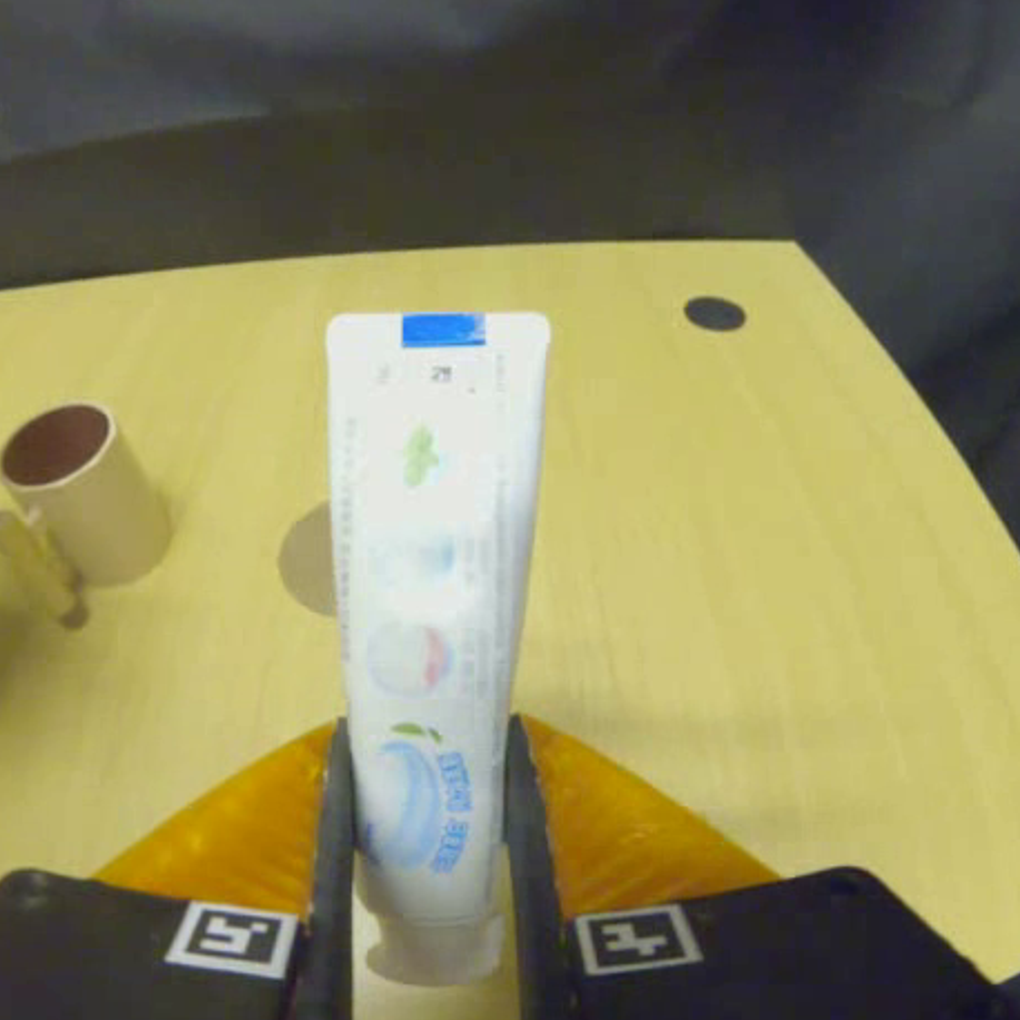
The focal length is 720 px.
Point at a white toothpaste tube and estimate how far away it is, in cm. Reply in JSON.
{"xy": [435, 486], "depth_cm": 10.1}
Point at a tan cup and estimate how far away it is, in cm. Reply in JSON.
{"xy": [87, 493], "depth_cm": 34.1}
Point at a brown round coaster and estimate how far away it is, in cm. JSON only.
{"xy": [306, 560], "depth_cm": 39.9}
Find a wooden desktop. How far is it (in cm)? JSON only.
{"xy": [796, 597], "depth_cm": 34.7}
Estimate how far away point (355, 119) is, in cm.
59.4
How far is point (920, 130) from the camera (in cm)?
52.2
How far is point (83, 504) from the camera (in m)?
0.342
